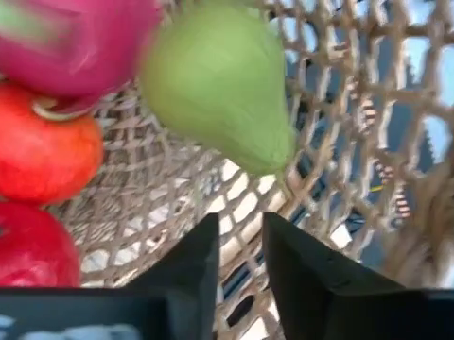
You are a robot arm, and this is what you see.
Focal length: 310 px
Looking at this image, is the pink dragon fruit at <48, 38> to the left of the gripper?
[A] No
[B] Yes
[B] Yes
As the image shows it, is the pink dragon fruit at <48, 38> left or right of the green pear at <218, 85>?
[A] left
[B] right
[A] left
